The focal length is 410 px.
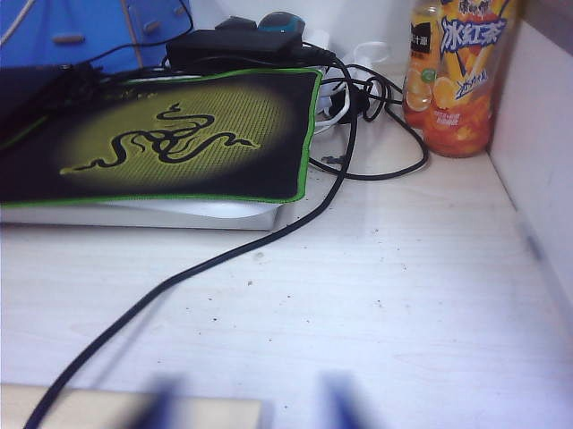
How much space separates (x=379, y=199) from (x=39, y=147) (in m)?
0.312

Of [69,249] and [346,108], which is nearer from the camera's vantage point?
[69,249]

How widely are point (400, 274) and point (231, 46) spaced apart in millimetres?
334

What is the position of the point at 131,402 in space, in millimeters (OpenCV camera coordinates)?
(-91, 108, 233)

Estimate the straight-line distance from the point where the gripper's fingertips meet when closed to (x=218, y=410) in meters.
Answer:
0.151

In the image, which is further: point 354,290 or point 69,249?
point 69,249

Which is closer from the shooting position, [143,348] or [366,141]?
[143,348]

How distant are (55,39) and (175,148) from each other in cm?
30.0

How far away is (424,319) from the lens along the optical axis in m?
0.268

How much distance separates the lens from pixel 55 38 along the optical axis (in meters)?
0.507

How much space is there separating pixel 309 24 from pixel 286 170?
0.445m

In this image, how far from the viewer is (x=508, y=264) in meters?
0.303

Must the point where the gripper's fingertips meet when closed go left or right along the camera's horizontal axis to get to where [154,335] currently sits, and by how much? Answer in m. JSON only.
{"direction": "left", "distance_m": 0.083}

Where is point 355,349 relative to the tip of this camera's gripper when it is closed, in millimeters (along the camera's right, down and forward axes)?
(49, 48, 158)

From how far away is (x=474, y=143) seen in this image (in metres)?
0.411

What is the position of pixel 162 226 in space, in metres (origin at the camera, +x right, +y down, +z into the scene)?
(-0.111, 0.011, 0.350)

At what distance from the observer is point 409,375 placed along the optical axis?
0.237 m

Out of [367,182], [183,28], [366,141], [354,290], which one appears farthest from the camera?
[183,28]

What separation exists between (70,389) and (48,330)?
58 millimetres

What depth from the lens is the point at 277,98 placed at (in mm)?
410

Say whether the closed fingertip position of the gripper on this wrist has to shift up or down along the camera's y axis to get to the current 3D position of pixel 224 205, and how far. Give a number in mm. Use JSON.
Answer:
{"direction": "up", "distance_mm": 43}

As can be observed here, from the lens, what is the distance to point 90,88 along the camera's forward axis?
0.480 meters

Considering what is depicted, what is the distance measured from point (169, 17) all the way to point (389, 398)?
24.09 inches

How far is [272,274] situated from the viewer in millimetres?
310

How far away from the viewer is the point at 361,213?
0.364 meters

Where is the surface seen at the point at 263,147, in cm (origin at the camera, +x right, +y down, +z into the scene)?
(-2.3, -5.5, 33.6)

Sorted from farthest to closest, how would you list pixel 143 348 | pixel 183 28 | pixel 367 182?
pixel 183 28 → pixel 367 182 → pixel 143 348
